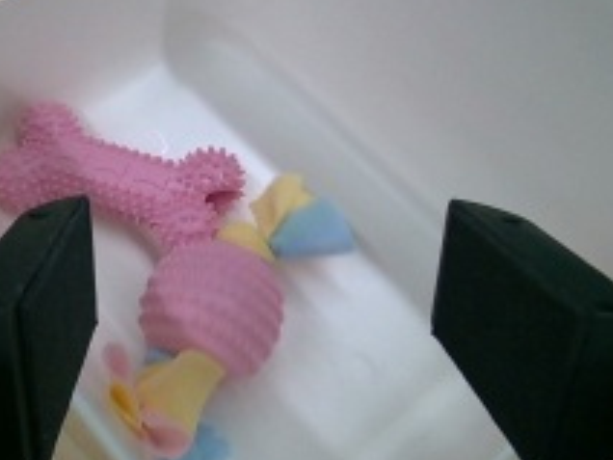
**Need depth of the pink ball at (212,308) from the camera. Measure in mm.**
243 mm.

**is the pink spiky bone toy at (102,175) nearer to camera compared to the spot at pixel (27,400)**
No.

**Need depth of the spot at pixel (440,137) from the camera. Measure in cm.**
27.8 cm.

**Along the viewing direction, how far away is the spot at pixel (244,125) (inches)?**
12.9 in.

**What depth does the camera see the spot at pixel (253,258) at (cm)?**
26.1 cm.

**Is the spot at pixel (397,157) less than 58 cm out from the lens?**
Yes.

